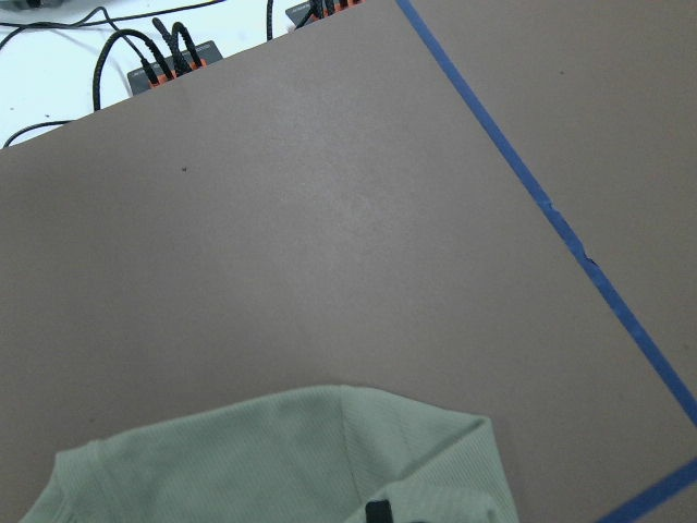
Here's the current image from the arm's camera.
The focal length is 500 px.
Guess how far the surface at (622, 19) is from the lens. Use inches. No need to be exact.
16 in.
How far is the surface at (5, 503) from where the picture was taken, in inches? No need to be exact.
11 in.
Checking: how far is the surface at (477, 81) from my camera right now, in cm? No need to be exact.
39 cm.
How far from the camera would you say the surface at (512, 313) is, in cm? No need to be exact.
32 cm.
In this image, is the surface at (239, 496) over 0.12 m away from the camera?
Yep.
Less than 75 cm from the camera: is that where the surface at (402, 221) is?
Yep.
